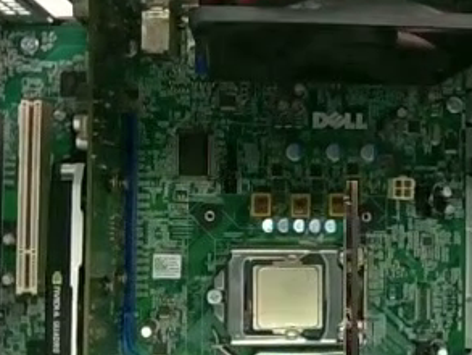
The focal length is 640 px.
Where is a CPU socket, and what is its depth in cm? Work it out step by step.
Position in the image: (282, 292)
Edge pixels: (279, 249), (279, 346)
Size in the image = 346 - 249 = 97 px
Actual size ≈ 4.6 cm
Distance from the camera = focal length * actual size / size in the image = 640 * 4.6 / 97 = 30.4 cm
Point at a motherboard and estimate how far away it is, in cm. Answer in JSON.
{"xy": [147, 284], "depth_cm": 30.0}
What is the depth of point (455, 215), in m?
0.315
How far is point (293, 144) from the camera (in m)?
0.302
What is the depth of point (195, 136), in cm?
30.2
